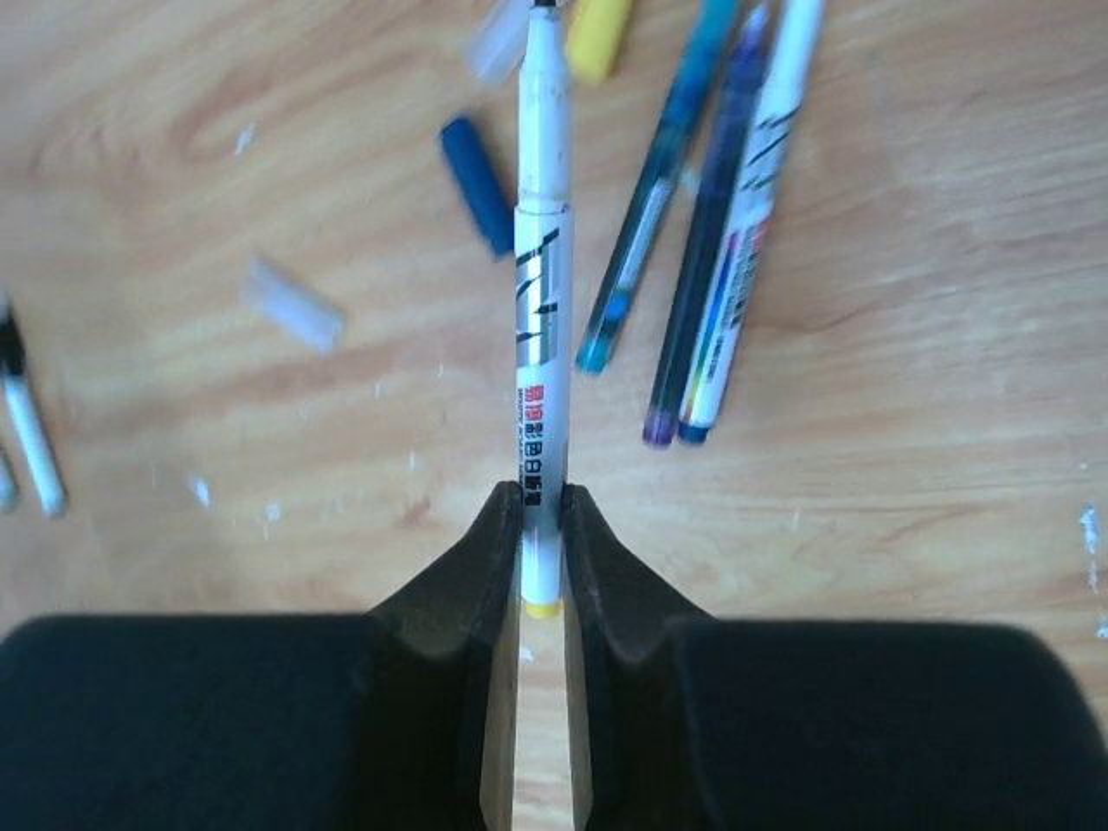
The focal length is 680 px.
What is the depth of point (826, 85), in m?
0.167
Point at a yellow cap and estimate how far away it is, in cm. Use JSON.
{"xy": [582, 56], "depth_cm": 17.6}
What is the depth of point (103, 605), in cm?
37.0
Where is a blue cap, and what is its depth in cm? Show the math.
Pixel: (459, 139)
Endpoints: (451, 122), (509, 252)
Span in the image = sqrt((509 - 451)^2 + (252 - 122)^2) = 142 px
Real span ≈ 4.0 cm
Distance from the camera = focal length * real span / span in the image = 680 * 4.0 / 142 = 19.2 cm
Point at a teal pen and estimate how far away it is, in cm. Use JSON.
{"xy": [682, 111], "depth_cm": 17.4}
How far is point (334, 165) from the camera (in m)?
0.224
